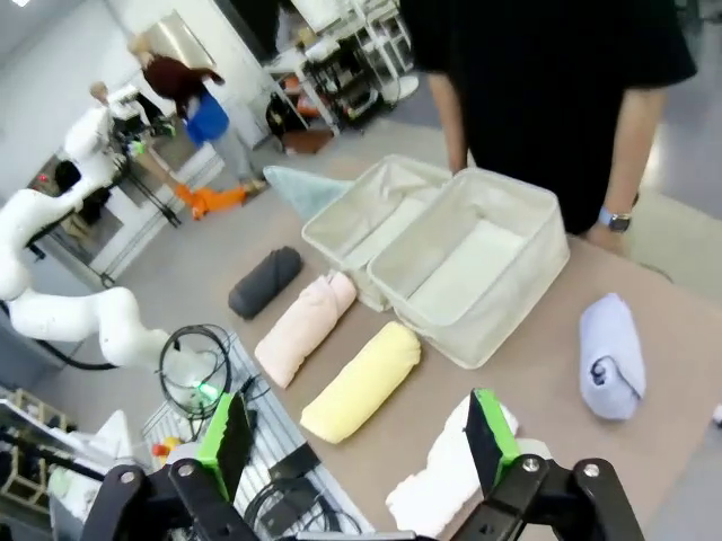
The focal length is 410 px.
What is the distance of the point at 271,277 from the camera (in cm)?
96.1

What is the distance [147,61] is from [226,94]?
4.598ft

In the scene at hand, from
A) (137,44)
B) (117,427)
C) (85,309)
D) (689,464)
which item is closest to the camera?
(689,464)

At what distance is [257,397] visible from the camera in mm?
1017

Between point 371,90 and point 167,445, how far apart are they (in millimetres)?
3171

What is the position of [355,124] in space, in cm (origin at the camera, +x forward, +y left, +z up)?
(324.8, 5.1, 127.9)

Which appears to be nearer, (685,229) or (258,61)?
(685,229)

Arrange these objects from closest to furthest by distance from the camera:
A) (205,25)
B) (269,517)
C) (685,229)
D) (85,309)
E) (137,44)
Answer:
1. (269,517)
2. (85,309)
3. (685,229)
4. (137,44)
5. (205,25)

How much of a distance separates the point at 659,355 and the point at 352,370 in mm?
486

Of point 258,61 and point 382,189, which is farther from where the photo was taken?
point 258,61

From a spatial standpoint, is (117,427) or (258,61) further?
(258,61)

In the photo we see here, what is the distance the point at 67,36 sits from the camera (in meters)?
2.769

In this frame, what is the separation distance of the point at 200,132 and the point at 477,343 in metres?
3.009

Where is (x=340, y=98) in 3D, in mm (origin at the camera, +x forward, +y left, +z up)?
(3123, 179, 1465)

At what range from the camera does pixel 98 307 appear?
2.897 feet

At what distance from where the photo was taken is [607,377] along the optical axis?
0.353m

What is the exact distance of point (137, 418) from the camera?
2.416 meters

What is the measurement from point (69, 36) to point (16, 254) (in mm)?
3695

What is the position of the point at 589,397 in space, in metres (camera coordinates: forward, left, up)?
(0.450, -0.288, -0.151)

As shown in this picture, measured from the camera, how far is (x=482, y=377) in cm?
61.8

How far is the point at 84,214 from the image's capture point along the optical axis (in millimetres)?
3622

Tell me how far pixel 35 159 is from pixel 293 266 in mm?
3958

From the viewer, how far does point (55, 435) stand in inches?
29.67
